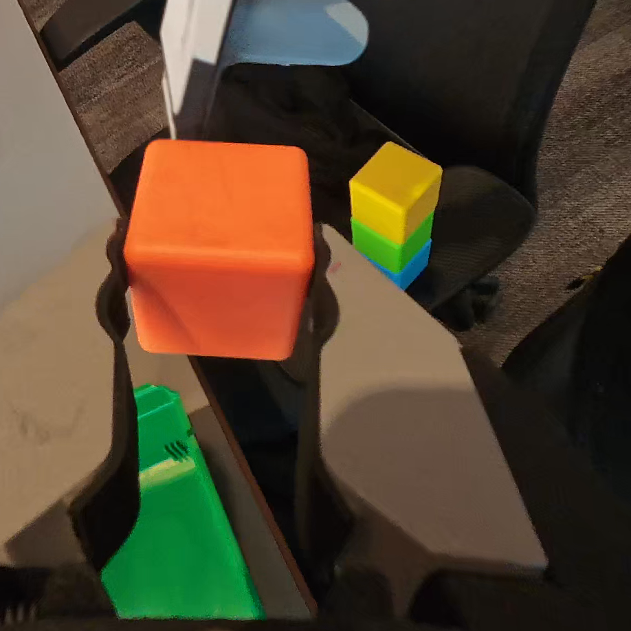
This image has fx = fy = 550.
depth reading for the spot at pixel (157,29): 72.6 cm
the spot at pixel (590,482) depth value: 8.0 cm
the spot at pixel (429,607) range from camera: 6.9 cm
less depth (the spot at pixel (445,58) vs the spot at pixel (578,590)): The spot at pixel (578,590)
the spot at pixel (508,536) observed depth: 7.1 cm
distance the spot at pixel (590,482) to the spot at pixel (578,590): 1.6 cm
